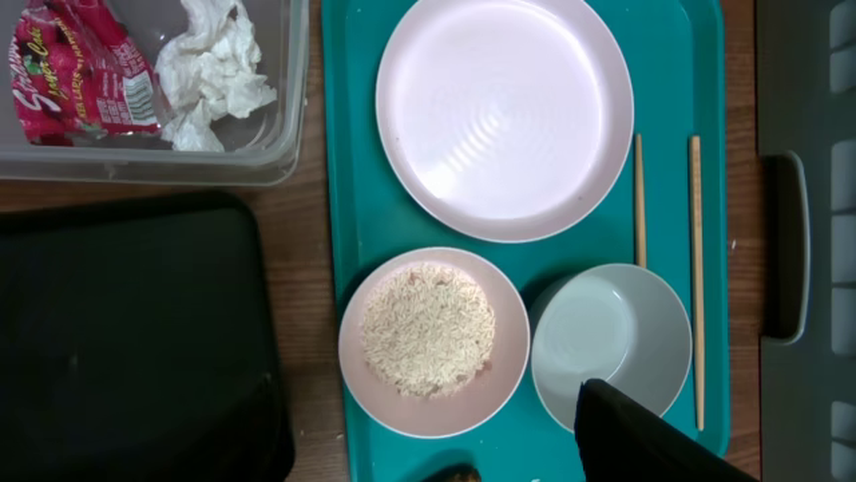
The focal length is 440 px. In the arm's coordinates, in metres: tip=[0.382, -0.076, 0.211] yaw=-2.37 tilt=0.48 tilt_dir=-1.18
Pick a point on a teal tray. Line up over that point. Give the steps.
Teal tray: pixel (666, 31)
Spot straight below the gripper: (371, 288)
Error right in the picture ≈ 0.229 m
Error up in the picture ≈ 0.198 m
Picture right, in the arm's axes = (cos(yaw), sin(yaw)) = (cos(-2.37), sin(-2.37)) = (-0.717, -0.697)
Picture up, in the arm's axes = (-sin(yaw), cos(yaw)) = (0.697, -0.717)
Move = error right · picture right + error up · picture up = 0.229 · (-0.717, -0.697) + 0.198 · (0.697, -0.717) = (-0.026, -0.302) m
New position = tip + move = (0.382, -0.076) + (-0.026, -0.302) = (0.356, -0.378) m
Length of the move = √((-0.026)² + (-0.302)²) = 0.303 m
Lined up already (within 0.02 m)? 0.303 ≥ 0.02, so no
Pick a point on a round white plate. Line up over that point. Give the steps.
Round white plate: pixel (506, 91)
Spot straight below the gripper: (371, 288)
Error right in the picture ≈ 0.096 m
Error up in the picture ≈ 0.140 m
Picture right, in the arm's axes = (cos(yaw), sin(yaw)) = (cos(-2.37), sin(-2.37)) = (-0.717, -0.697)
Picture up, in the arm's axes = (-sin(yaw), cos(yaw)) = (0.697, -0.717)
Move = error right · picture right + error up · picture up = 0.096 · (-0.717, -0.697) + 0.140 · (0.697, -0.717) = (0.029, -0.167) m
New position = tip + move = (0.382, -0.076) + (0.029, -0.167) = (0.411, -0.243) m
Length of the move = √(0.029² + (-0.167)²) = 0.169 m
Lined up already (within 0.02 m)? 0.169 ≥ 0.02, so no
